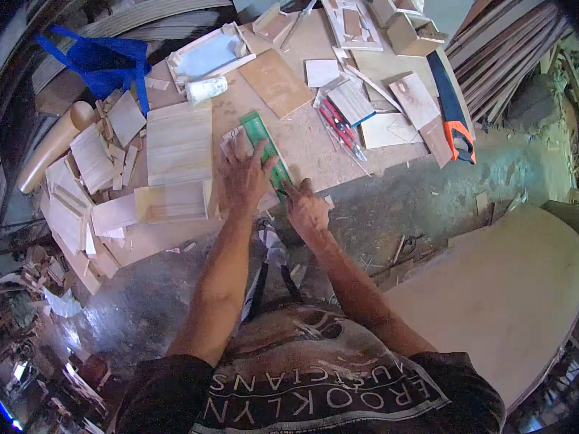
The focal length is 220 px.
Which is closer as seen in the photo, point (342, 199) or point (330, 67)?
point (330, 67)

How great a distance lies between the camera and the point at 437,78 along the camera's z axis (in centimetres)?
48.8

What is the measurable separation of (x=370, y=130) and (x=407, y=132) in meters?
0.12

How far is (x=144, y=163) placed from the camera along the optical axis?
0.49 metres

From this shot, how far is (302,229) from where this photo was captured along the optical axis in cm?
46.8

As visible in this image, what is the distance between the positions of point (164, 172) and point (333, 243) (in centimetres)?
44.3

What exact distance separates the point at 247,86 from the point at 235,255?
15.98 inches

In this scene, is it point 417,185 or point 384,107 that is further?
point 417,185

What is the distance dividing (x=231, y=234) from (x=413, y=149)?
523 millimetres

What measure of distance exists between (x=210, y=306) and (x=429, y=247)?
1655 millimetres

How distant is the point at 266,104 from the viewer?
1.606ft

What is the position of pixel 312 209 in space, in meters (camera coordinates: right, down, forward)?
(0.048, -0.015, 0.462)

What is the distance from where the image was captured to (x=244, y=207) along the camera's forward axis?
43.5 centimetres

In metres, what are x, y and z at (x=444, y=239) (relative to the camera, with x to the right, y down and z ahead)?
(1.238, 0.175, 1.462)

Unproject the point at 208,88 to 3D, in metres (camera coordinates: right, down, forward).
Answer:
(-0.188, -0.299, 0.427)

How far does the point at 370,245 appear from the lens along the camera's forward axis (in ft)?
4.61

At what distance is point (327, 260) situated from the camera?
1.419ft

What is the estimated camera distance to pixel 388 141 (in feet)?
1.72

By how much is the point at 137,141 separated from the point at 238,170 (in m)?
0.32

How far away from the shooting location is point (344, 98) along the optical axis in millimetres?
469

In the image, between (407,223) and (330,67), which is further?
(407,223)
